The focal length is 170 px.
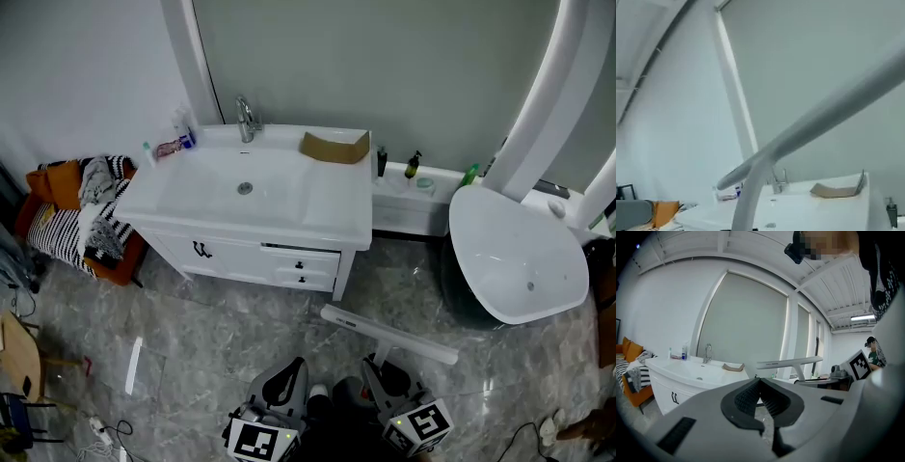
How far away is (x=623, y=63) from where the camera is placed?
6.276 feet

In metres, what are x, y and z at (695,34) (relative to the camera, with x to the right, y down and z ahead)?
(-0.552, -0.737, 1.374)

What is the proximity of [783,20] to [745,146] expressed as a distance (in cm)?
89.3

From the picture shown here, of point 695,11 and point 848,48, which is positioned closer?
point 848,48

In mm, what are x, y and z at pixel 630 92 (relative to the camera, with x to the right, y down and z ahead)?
(-2169, -461, 2393)

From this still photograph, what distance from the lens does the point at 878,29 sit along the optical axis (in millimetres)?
745

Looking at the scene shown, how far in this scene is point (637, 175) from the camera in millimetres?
2802

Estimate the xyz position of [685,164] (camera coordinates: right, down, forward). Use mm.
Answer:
(-772, 498, 1566)

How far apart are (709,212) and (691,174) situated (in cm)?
84.6

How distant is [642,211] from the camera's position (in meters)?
0.122

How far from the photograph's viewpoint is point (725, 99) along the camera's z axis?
3.899ft

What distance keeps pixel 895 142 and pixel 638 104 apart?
312.5 centimetres

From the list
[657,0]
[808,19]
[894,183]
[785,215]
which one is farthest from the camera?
[657,0]

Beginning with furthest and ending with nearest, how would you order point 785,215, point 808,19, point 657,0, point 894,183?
1. point 657,0
2. point 808,19
3. point 894,183
4. point 785,215

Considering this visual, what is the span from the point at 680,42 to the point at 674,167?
53.49 inches

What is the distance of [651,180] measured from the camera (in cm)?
230.1

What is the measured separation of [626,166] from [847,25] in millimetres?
4818

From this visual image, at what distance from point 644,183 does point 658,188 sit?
0.832 m

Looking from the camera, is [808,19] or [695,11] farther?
[695,11]

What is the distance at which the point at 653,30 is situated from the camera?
5.293ft

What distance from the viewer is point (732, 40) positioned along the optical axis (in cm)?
133.2

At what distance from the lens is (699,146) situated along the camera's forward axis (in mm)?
1401

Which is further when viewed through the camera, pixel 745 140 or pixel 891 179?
pixel 745 140
